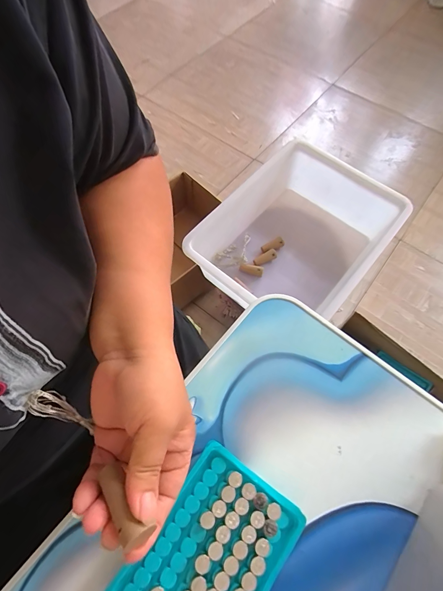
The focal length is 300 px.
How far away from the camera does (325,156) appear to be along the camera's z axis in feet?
2.030

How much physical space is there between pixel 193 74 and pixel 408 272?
1286 mm

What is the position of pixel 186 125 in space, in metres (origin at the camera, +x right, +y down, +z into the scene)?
(-0.141, -0.682, 1.219)

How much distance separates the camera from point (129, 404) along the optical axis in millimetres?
195

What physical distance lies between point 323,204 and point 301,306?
469 mm

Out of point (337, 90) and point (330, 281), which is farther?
point (337, 90)

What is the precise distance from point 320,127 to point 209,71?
616mm

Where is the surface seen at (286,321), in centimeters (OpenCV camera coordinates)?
(7.0, 2.8, 31.6)

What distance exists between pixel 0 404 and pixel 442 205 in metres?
1.388

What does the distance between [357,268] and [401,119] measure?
1142 mm

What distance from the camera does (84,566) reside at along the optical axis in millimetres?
228

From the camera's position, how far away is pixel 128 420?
0.194 metres

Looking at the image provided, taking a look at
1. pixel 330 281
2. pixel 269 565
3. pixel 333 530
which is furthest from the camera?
pixel 330 281

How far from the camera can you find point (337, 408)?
0.278 meters

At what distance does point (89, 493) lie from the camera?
7.64 inches

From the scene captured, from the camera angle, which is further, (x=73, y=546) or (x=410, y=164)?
(x=410, y=164)

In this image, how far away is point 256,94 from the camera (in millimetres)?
1278

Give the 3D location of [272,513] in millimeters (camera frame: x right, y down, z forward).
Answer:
(40, 171, 228)

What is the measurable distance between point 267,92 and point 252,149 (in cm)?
33.1

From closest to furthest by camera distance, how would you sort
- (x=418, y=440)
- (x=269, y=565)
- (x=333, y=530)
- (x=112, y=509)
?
(x=112, y=509) < (x=269, y=565) < (x=333, y=530) < (x=418, y=440)

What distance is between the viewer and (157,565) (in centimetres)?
21.9

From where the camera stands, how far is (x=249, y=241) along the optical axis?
662 millimetres

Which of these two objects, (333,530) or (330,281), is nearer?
(333,530)
